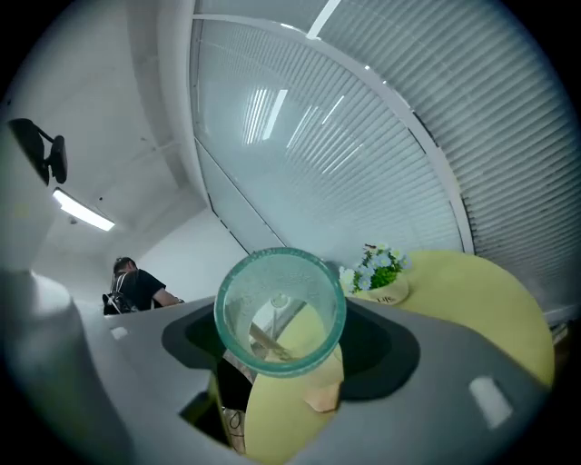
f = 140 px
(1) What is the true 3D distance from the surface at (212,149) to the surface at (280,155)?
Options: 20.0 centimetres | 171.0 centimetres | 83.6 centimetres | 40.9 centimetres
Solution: 83.6 centimetres
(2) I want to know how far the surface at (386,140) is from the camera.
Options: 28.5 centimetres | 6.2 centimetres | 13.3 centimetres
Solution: 28.5 centimetres
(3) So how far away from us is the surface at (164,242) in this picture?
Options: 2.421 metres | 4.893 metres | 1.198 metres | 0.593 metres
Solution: 2.421 metres
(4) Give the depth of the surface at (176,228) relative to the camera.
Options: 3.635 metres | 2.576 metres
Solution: 2.576 metres
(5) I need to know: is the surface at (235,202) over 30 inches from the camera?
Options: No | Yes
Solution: Yes
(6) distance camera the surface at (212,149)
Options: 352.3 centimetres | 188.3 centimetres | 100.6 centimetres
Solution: 100.6 centimetres
